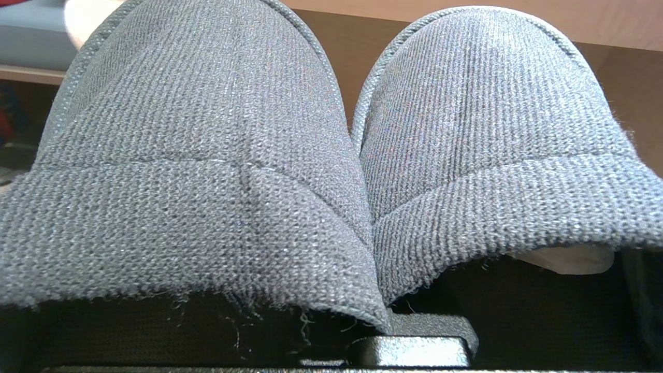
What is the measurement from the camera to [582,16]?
20.93 inches

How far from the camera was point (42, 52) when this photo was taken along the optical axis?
0.656 m

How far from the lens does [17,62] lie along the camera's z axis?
26.13 inches

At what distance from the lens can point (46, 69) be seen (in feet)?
2.173

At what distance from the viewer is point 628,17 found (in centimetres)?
53.1
